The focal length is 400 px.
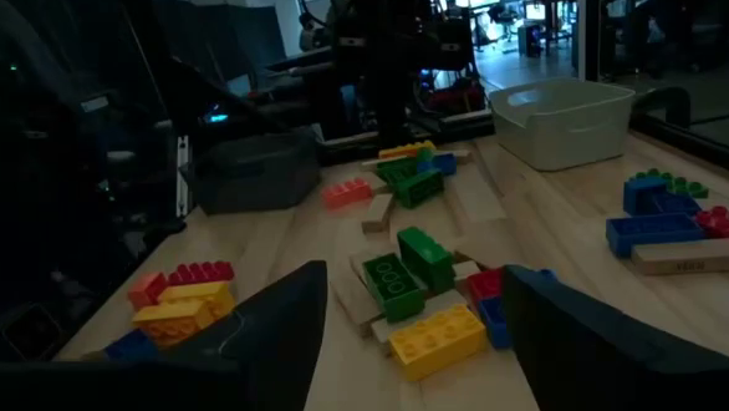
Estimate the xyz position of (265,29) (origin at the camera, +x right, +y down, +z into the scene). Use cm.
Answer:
(-92.8, -165.7, 384.8)

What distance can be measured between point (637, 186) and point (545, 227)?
3.73 inches

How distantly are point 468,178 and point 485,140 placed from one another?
0.164 m

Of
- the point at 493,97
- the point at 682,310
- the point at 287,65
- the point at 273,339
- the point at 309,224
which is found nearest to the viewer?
the point at 273,339

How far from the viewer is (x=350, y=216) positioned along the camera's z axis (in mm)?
543

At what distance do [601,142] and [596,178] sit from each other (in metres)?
0.059

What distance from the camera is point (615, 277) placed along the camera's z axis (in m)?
0.324

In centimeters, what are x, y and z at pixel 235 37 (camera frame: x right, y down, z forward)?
(-108.5, -141.4, 346.1)

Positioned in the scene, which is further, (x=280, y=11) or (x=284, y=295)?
(x=280, y=11)

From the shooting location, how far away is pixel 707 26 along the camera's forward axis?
3844 mm

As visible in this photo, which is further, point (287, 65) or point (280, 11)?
point (280, 11)

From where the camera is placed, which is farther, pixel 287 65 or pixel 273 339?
pixel 287 65

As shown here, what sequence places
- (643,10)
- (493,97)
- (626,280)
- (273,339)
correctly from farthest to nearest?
(643,10) → (493,97) → (626,280) → (273,339)

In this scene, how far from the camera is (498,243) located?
0.407m

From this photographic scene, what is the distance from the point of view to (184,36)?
2.948m

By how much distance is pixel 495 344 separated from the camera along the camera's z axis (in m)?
0.280

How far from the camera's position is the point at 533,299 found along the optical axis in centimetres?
8.7

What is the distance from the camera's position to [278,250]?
0.494 meters

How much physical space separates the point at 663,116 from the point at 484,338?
55.2 centimetres

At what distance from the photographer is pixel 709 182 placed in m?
0.421

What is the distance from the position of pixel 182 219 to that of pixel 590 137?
0.605 metres

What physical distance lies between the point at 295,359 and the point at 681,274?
1.159 ft

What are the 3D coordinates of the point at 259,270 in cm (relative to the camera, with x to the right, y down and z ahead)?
(-11.9, 7.4, 46.3)
